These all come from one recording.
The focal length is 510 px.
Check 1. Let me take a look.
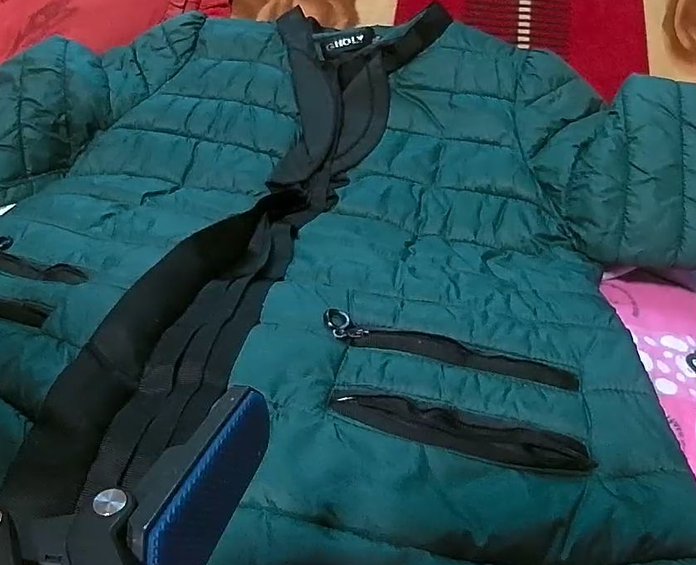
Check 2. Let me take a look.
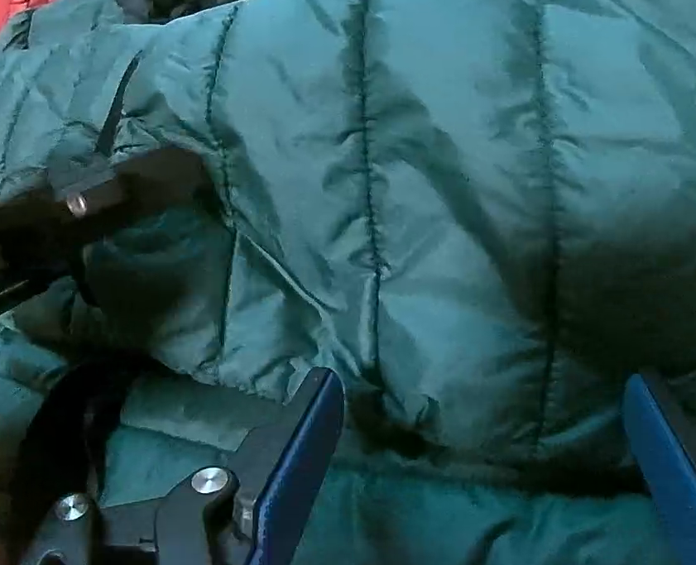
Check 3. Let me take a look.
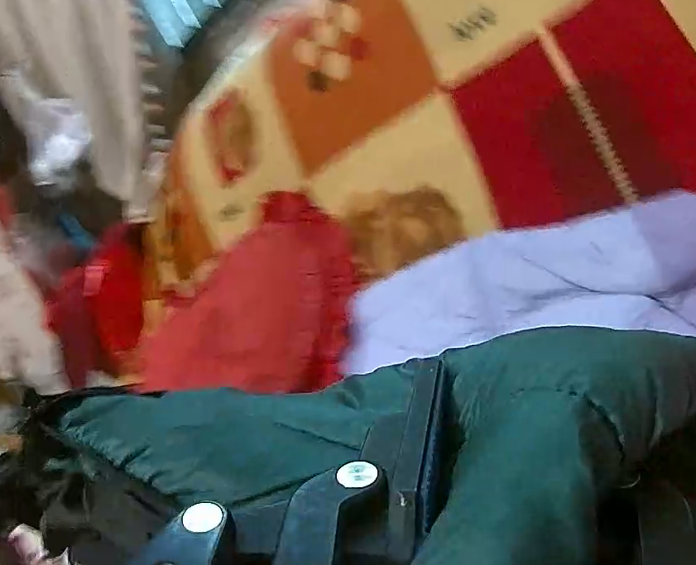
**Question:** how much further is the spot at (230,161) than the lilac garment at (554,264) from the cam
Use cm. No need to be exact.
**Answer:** Around 37 centimetres.

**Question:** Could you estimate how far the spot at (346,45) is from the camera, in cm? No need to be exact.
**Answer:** Around 63 centimetres.

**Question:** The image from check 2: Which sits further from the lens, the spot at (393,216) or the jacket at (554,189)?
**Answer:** The spot at (393,216).

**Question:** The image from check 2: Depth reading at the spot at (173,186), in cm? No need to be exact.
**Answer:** Around 15 centimetres.

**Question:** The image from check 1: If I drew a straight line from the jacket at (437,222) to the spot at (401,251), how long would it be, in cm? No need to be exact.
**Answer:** Around 5 centimetres.

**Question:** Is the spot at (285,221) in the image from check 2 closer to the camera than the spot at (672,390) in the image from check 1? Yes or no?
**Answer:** Yes.

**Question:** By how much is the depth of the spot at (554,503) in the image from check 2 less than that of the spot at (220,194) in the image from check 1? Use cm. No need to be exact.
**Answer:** 25 centimetres.

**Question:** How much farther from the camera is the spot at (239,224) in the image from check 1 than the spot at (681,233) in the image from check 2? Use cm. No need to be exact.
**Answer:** 21 centimetres.

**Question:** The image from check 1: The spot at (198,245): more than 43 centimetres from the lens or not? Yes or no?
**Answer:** No.

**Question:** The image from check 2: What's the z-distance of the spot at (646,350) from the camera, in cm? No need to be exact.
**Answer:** Around 11 centimetres.

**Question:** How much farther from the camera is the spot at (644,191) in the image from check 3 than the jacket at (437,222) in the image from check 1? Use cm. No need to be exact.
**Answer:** 6 centimetres.

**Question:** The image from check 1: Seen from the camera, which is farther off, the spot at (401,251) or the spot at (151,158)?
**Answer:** The spot at (151,158).

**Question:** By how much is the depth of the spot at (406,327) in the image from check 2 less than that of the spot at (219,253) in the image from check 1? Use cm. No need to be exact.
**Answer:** 16 centimetres.

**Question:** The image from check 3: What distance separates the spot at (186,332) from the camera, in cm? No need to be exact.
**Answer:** Around 74 centimetres.

